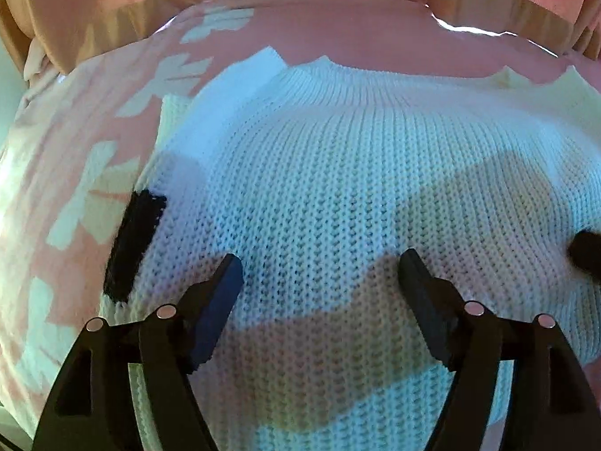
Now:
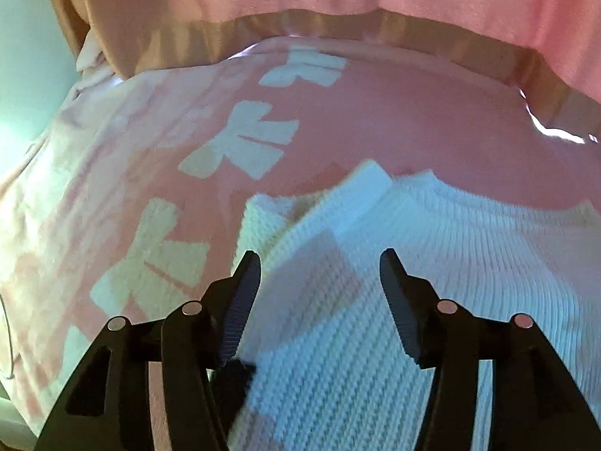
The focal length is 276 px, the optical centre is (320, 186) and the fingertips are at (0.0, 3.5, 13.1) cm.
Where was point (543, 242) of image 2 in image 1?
[457, 96]
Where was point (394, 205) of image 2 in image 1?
[289, 79]
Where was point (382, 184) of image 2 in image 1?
[278, 69]
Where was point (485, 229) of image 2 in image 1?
[386, 89]
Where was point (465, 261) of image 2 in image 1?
[362, 106]
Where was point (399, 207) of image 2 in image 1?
[294, 80]
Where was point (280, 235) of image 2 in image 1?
[185, 109]
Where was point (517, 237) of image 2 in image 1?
[424, 92]
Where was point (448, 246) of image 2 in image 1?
[346, 100]
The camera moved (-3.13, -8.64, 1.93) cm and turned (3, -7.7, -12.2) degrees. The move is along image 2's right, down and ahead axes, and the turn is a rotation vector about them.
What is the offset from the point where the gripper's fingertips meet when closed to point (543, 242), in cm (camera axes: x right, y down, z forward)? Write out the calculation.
Same point in image 1: (457, 96)
Lens distortion: too large to triangulate
Depth: about 17.5 cm
Right of the camera: about 19.3 cm
Down from the camera: about 4.9 cm
From the fingertips = (right, down, depth) - fingertips = (19.3, 4.9, 17.5) - (0.0, 3.5, 13.1) = (19.3, 1.4, 4.4) cm
Would closing now pinch that exact spot? no
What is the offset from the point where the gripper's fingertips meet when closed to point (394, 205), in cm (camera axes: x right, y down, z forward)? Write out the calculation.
Same point in image 1: (289, 79)
Lens distortion: small
With the camera's turn undone = (289, 79) rotated by (-3, 7.7, 12.2) degrees = (347, 95)
Parallax in y = 95 - 205 = -110 px
Pixels from centre = 95 - 186 = -91 px
Depth = (focal length * move down - pixels from centre * move ahead) / parallax = (276 * (-8.64) - (-91) * 1.93) / (-110) = (-2384.64 - (-175.63)) / (-110) = -2209.01 / (-110) = 20.1 cm
Right of the camera: about 5.5 cm
Down from the camera: about 1.5 cm
From the fingertips = (right, down, depth) - fingertips = (5.5, 1.5, 20.1) - (0.0, 3.5, 13.1) = (5.5, -2.0, 7.0) cm
Would closing now pinch that exact spot? no
